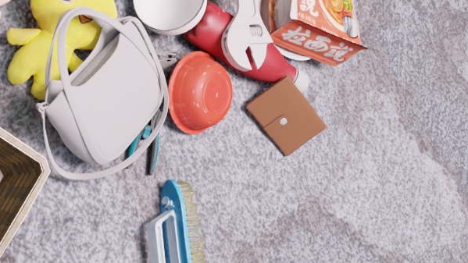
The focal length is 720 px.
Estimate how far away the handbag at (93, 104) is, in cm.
96.6
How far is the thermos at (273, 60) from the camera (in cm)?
117.5
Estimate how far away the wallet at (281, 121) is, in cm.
118.7
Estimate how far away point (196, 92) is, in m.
1.08
